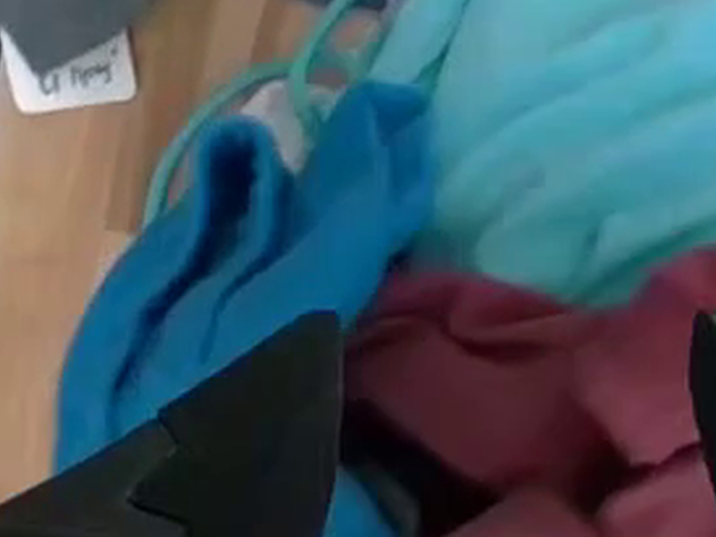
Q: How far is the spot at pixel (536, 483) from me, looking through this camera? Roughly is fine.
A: 16 centimetres
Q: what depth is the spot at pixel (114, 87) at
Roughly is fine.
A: 32 centimetres
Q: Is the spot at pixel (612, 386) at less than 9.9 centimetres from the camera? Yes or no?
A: no
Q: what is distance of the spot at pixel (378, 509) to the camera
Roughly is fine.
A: 18 centimetres
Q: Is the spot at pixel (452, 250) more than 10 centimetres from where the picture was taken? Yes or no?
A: yes
